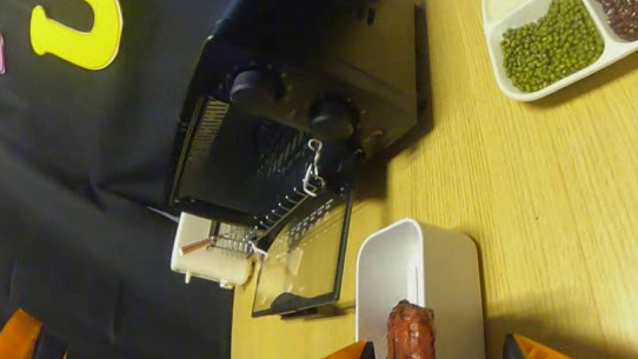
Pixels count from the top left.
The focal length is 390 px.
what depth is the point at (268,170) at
Around 0.56 m
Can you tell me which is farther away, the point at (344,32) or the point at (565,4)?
The point at (344,32)
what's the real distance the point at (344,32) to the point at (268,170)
Around 0.31 m
